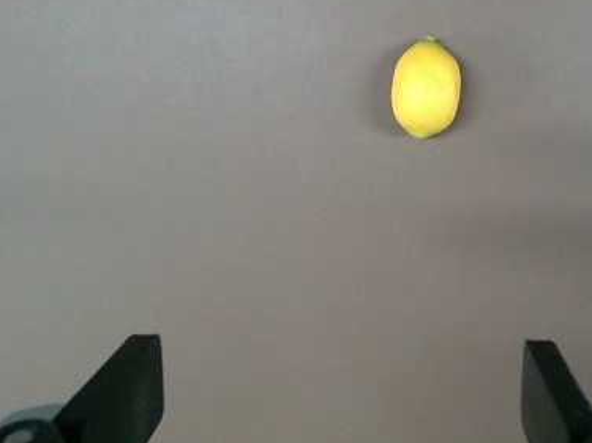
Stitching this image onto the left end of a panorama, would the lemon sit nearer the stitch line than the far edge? yes
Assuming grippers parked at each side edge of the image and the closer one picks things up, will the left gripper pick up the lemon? no
